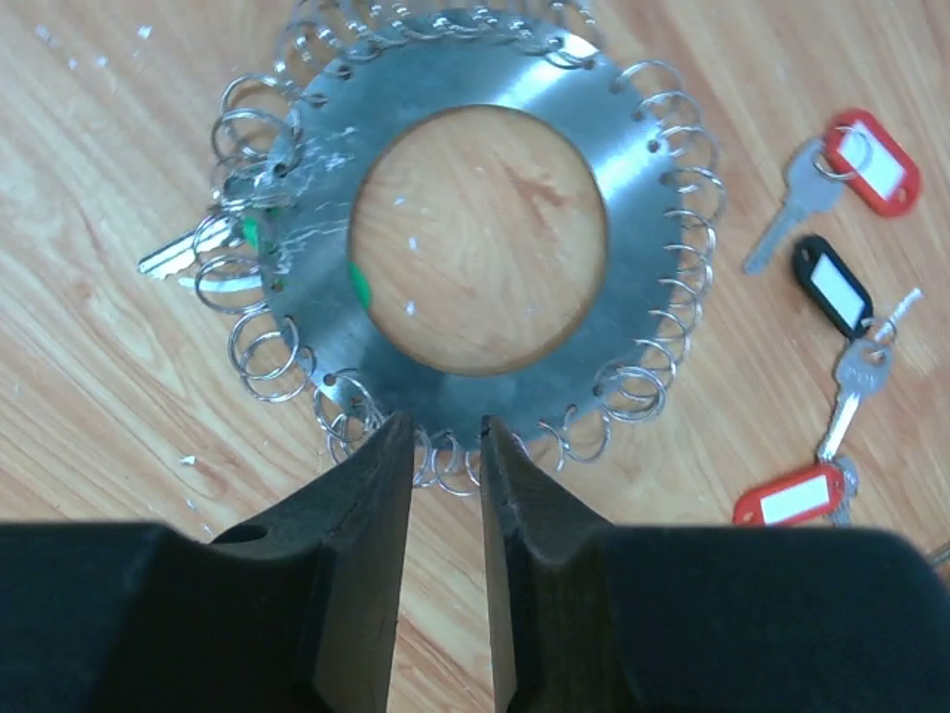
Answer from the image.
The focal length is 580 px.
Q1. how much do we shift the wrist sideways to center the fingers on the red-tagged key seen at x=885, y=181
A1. Right 16.1 cm

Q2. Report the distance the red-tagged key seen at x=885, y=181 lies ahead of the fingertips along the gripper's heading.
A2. 10.4 cm

